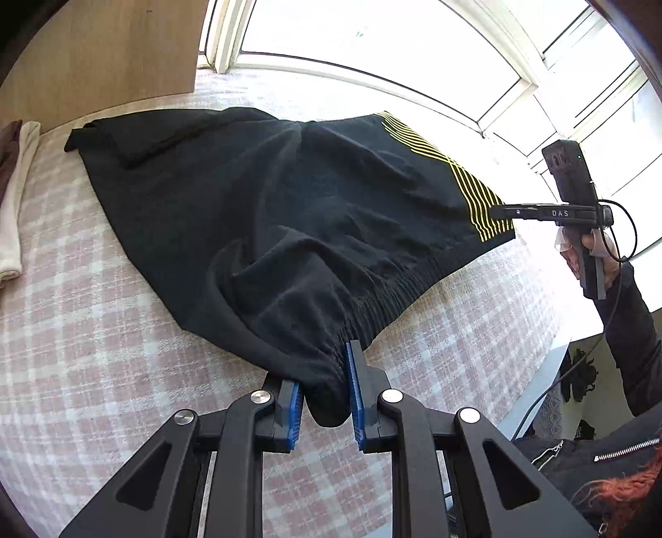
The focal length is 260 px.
Question: How far from the camera would you say the point at [329, 104] is, in centimetres? Tell me briefly.
Answer: 37.4 centimeters from the camera.

Question: How far from the camera would you say the point at [296, 177] is, in centimetres? Tell me briefly.
Answer: 22.2 centimeters from the camera.

Question: How far from the camera would you say the point at [238, 406] is, in centimetres? Tell me briefly.
Answer: 7.1 centimeters from the camera.

Question: How far from the camera would you say the point at [274, 212] is, in centimetres? Tell me briefly.
Answer: 20.0 centimeters from the camera.

Question: How far from the camera would you say the point at [520, 197] is, in centimetres? Tell me briefly.
Answer: 65.6 centimeters from the camera.

Question: How far from the camera would you say the point at [298, 401] is, in centimetres? Tell me briefly.
Answer: 8.5 centimeters from the camera.

